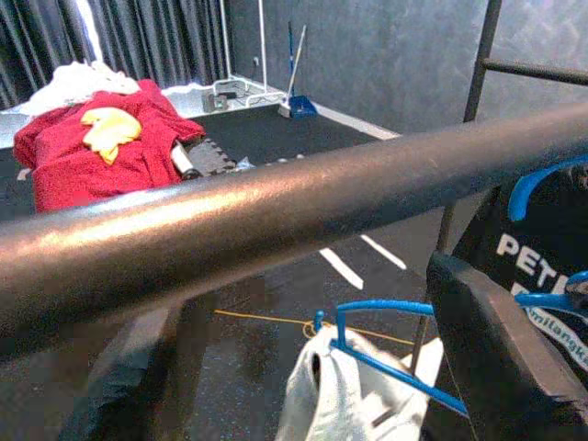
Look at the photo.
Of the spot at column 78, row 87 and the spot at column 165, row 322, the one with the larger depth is the spot at column 78, row 87.
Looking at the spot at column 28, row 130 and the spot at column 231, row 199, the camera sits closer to the spot at column 231, row 199.
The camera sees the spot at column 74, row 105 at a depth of 132 cm.
